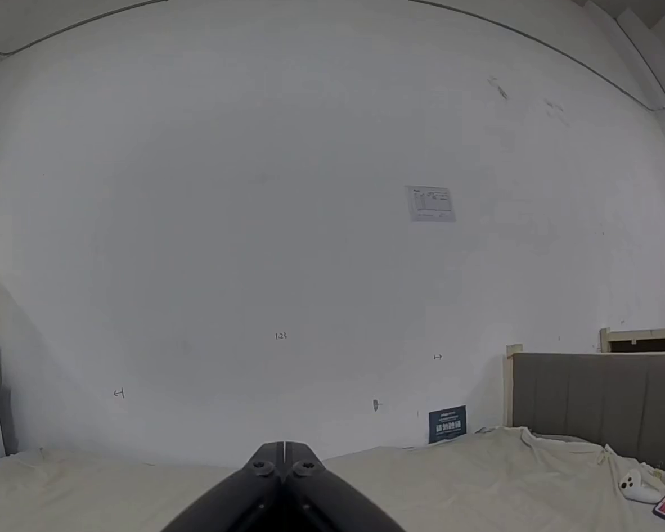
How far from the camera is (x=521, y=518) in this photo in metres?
0.47

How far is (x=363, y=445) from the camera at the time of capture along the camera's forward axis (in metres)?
1.07

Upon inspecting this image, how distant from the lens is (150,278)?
1.07 metres

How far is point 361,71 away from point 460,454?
5.708 ft

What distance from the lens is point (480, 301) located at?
129.3 cm

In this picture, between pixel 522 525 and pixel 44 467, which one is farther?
pixel 44 467

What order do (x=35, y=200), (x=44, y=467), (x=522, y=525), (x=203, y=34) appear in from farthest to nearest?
(x=203, y=34), (x=35, y=200), (x=44, y=467), (x=522, y=525)

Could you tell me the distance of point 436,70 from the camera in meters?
1.59

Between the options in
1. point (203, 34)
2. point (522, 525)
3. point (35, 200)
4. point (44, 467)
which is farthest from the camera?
point (203, 34)

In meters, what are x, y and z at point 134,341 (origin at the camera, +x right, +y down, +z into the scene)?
(-0.734, 0.269, 1.006)

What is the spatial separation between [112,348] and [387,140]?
1455mm

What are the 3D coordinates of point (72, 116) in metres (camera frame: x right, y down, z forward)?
(-1.265, -0.829, 1.149)

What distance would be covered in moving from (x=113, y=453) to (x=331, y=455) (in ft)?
2.83

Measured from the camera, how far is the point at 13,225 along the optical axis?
3.248ft

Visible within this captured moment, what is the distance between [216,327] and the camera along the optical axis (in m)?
1.08

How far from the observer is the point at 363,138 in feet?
4.49

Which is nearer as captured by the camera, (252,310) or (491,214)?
(252,310)

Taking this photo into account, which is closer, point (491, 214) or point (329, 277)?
point (329, 277)

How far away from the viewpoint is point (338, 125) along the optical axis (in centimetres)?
136.1

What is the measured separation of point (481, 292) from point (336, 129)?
3.089ft

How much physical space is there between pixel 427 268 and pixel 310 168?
2.054 ft

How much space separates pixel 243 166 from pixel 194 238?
35.6 centimetres

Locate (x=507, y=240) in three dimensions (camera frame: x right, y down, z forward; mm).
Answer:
(833, -137, 1393)
